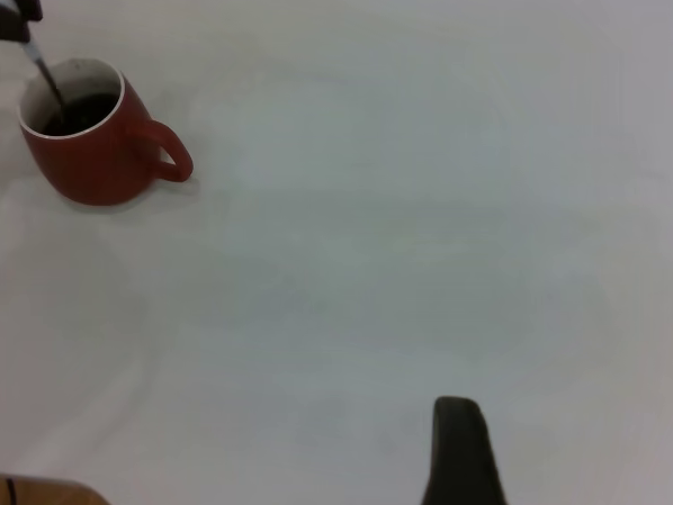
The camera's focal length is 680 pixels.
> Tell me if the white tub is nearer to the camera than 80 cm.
The camera can't see the white tub from here.
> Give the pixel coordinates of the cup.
(91, 154)
